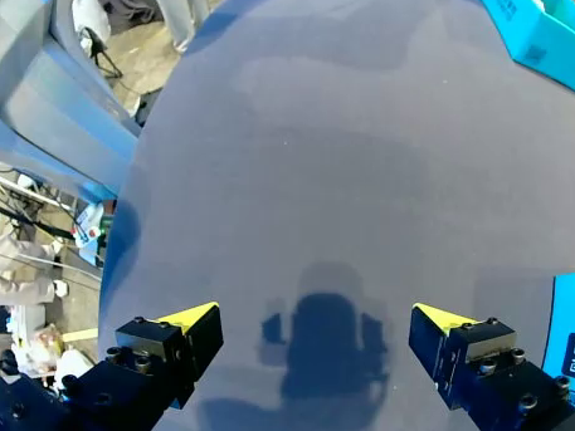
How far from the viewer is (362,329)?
253mm

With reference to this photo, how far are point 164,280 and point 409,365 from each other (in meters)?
0.307

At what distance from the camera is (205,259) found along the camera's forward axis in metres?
0.303

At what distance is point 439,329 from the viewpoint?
0.080 meters

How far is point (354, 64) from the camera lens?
1.124ft

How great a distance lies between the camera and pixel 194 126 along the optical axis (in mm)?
358

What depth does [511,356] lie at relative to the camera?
5.4 centimetres

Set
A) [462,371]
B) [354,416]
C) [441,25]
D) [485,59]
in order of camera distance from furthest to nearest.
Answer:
[441,25]
[485,59]
[354,416]
[462,371]

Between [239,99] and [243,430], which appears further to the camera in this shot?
[239,99]

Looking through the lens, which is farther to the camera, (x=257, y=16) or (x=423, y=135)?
(x=257, y=16)

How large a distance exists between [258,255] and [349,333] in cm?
13.1

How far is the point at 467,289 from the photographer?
240 mm

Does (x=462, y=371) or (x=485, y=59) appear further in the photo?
(x=485, y=59)

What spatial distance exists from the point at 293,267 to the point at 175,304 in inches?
6.18

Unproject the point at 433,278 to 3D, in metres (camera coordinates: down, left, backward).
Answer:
(0.070, -0.158, -0.252)

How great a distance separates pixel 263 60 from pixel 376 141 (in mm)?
228

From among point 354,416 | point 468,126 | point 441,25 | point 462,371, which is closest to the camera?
point 462,371

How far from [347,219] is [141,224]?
0.905ft

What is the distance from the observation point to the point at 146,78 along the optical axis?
152.9 cm

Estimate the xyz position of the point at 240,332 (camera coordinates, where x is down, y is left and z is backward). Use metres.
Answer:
(0.131, 0.055, -0.274)

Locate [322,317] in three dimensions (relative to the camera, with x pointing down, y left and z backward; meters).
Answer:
(0.108, -0.036, -0.264)

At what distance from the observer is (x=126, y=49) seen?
1786 millimetres

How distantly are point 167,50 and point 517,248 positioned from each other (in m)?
2.200
